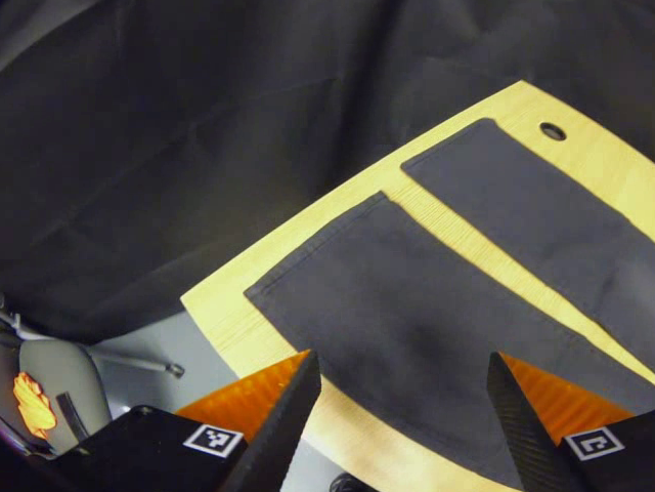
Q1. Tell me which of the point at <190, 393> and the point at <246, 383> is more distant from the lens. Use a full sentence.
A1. For the point at <190, 393> versus the point at <246, 383>, the deeper object is the point at <190, 393>.

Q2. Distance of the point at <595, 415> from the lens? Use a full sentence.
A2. The z-distance from the camera to the point at <595, 415> is 64 mm.

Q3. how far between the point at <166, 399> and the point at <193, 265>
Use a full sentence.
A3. The estimated distance from the point at <193, 265> to the point at <166, 399> is 554 mm.

